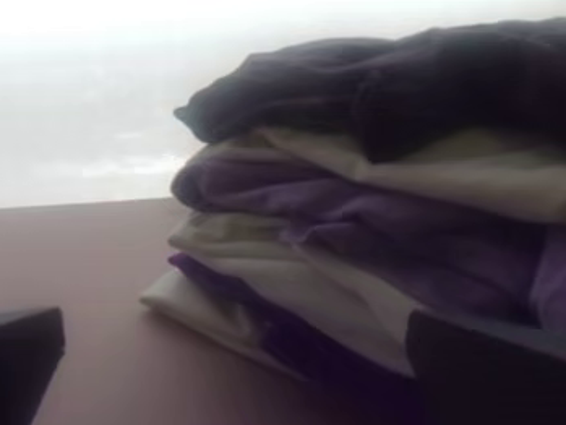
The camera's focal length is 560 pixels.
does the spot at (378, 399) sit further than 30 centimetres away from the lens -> no
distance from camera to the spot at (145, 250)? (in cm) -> Looks like 45.0 centimetres.
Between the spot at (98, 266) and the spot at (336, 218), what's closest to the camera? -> I'd say the spot at (336, 218).
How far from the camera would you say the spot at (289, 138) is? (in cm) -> It's about 23.9 centimetres away.
